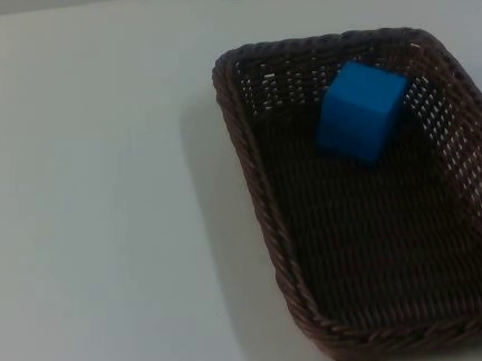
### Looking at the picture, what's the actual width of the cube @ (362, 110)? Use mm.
59 mm.

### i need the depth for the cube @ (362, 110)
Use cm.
51.3 cm.

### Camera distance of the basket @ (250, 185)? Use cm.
46.7 cm.

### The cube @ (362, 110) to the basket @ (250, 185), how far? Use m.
0.116 m.

